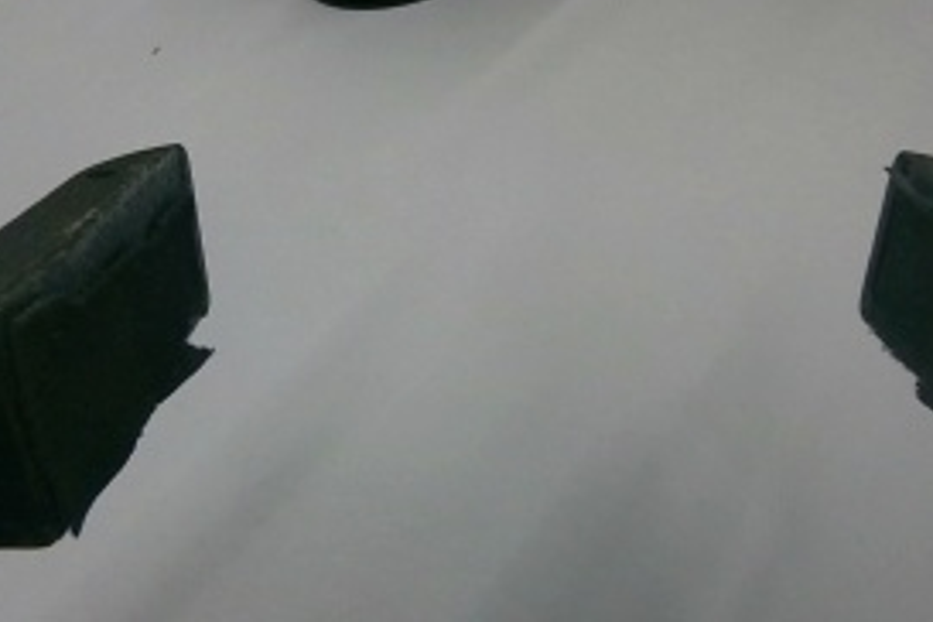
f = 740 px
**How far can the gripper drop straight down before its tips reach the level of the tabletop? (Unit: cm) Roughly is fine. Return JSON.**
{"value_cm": 7}

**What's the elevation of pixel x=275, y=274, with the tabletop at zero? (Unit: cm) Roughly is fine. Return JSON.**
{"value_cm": 0}

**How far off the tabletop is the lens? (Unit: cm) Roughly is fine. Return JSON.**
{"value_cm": 14}

